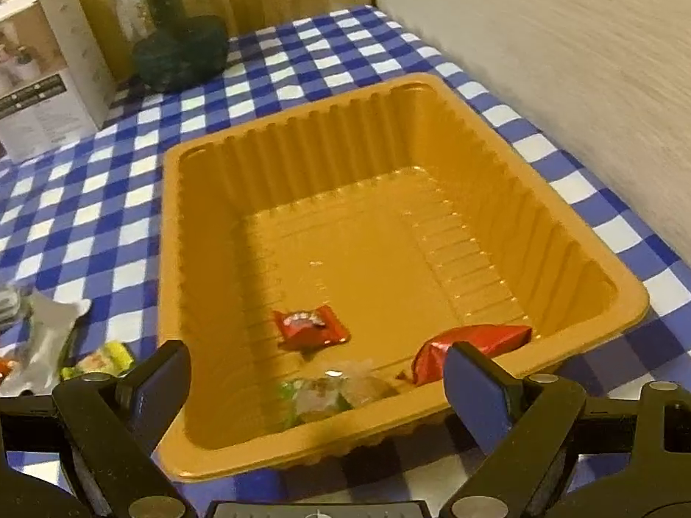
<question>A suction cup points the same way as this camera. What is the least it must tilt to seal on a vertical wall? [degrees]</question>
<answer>approximately 42 degrees</answer>
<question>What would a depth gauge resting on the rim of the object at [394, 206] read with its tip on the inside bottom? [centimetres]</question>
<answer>approximately 6.4 centimeters</answer>
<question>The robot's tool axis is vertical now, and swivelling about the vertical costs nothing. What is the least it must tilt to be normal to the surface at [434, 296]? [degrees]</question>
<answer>approximately 1 degree</answer>
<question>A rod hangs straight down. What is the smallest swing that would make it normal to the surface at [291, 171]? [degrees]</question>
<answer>approximately 75 degrees</answer>
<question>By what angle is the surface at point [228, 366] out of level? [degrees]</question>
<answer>approximately 72 degrees</answer>
